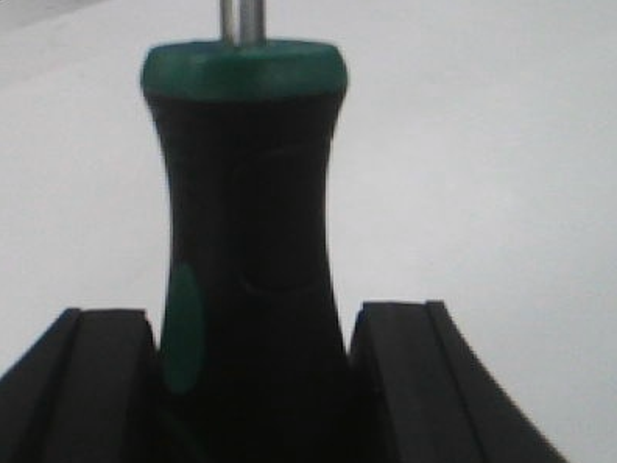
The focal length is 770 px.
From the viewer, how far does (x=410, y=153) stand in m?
0.595

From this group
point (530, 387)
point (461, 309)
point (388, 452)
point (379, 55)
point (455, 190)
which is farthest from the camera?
point (379, 55)

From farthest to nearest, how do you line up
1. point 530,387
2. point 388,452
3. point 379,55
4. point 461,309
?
point 379,55 → point 461,309 → point 530,387 → point 388,452

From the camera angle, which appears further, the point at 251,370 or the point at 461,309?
the point at 461,309

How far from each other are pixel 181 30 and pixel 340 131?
21.3 cm

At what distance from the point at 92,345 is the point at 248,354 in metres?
0.019

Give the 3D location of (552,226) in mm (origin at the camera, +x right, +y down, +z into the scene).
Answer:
(165, -4, 541)

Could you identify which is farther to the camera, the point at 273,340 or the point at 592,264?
the point at 592,264

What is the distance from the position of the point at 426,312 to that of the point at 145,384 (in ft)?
0.122

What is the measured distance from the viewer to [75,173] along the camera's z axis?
1.932 ft

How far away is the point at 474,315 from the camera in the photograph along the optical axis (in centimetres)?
49.1

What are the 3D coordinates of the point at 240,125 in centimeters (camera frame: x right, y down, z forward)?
(-0.8, -1.2, 8.7)

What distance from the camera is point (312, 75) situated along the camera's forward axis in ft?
0.291

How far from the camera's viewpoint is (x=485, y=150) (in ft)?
1.950

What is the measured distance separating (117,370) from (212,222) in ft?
0.067

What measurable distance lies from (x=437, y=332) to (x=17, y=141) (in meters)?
0.584

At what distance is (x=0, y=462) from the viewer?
7.2cm

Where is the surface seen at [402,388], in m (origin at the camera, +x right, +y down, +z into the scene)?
(0.010, 0.017, 0.088)

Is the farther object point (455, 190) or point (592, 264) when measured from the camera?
point (455, 190)

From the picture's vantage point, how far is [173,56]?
0.089 meters

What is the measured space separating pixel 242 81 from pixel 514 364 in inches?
16.22

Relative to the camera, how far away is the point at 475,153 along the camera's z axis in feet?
1.947

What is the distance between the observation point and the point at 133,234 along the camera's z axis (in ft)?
1.785
